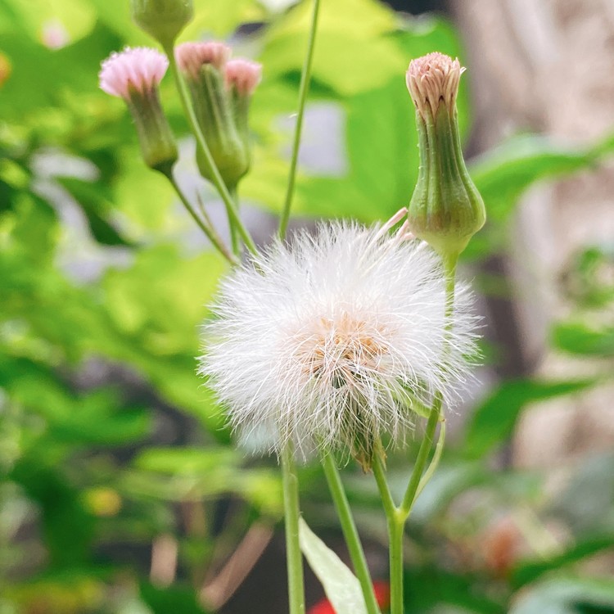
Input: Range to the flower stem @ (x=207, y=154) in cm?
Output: 7.3
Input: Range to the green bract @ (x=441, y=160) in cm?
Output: 6.7
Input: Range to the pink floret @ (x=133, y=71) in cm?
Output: 7.6
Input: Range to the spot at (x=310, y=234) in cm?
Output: 7.7
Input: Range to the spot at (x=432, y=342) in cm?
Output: 7.2
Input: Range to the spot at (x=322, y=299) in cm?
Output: 7.3
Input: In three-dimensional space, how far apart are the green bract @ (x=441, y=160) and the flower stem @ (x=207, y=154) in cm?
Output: 1.7
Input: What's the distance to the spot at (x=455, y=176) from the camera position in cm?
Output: 6.7
